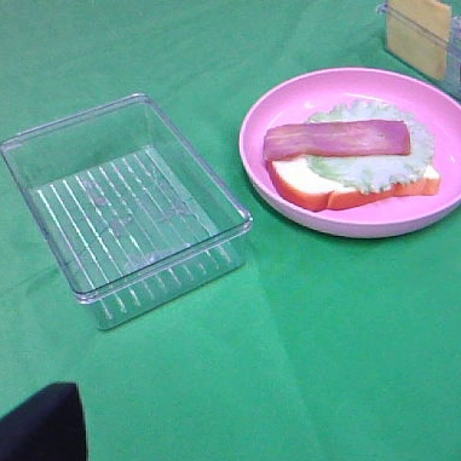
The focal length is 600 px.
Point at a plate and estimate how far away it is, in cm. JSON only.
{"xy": [316, 91], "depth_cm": 57.9}
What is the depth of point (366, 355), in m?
0.415
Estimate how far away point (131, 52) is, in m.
0.662
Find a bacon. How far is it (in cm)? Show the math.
Location: (374, 136)
Edges: (264, 142), (409, 136)
Size in the image = √((409 - 264)² + (142 - 136)²) = 145 px
Real size ≈ 12.6 cm
Depth = focal length · real size / size in the image = 600 · 12.6 / 145 = 52.1 cm
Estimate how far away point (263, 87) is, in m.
0.621
